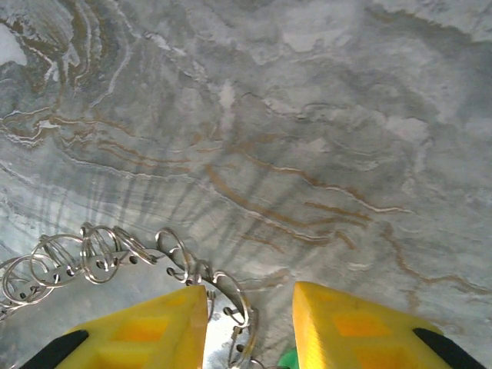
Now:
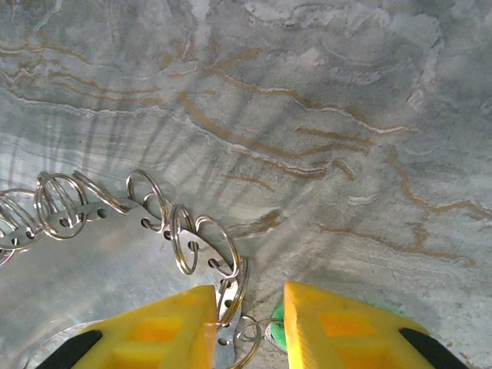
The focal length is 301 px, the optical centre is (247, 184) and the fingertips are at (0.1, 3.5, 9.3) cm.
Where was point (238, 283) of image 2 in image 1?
[249, 331]
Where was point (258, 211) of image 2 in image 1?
[269, 268]
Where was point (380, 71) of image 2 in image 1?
[377, 161]
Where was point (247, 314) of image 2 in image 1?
[256, 358]
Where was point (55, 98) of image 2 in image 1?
[101, 160]
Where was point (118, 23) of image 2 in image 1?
[158, 106]
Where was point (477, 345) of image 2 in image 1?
out of view
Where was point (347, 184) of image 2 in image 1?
[348, 252]
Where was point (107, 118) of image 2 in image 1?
[143, 180]
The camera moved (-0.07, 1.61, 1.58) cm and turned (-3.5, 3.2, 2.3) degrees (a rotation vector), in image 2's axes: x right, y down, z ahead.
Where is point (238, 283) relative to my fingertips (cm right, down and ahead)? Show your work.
In image 1: (249, 331)
Lens distortion: small
Without the rotation = (249, 331) rotated by (3.5, -3.2, -2.3) degrees = (238, 309)
Parallax in y = 309 - 283 = 26 px
Pixels from centre = 309 - 184 = 125 px
Depth = (focal length × move down - pixels from centre × move ahead) / parallax = (301 × 1.61 - 125 × 1.58) / 26 = (484.61 - 197.5) / 26 = 287.11 / 26 = 11.0 cm
Right of the camera = (x - centre x) × depth / focal length = (238 - 247) × 11.0 / 301 = -0.3 cm
Down from the camera = (y - centre y) × depth / focal length = (283 - 184) × 11.0 / 301 = 3.6 cm
From the fingertips = (right, down, depth) - fingertips = (-0.3, 3.6, 11.0) - (0.1, 3.5, 9.3) = (-0.4, 0.1, 1.7) cm
Between the fingers? maybe
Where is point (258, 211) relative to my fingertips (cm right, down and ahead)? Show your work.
In image 1: (269, 268)
Lens distortion: small
Without the rotation = (269, 268) rotated by (3.5, -3.2, -2.3) degrees = (255, 248)
Parallax in y = 248 - 211 = 37 px
Pixels from centre = 248 - 184 = 64 px
Depth = (focal length × move down - pixels from centre × move ahead) / parallax = (301 × 1.61 - 64 × 1.58) / 37 = (484.61 - 101.12) / 37 = 383.49 / 37 = 10.4 cm
Right of the camera = (x - centre x) × depth / focal length = (258 - 247) × 10.4 / 301 = 0.4 cm
Down from the camera = (y - centre y) × depth / focal length = (211 - 184) × 10.4 / 301 = 0.9 cm
From the fingertips = (right, down, depth) - fingertips = (0.4, 0.9, 10.4) - (0.1, 3.5, 9.3) = (0.3, -2.6, 1.1) cm
Between the fingers? no
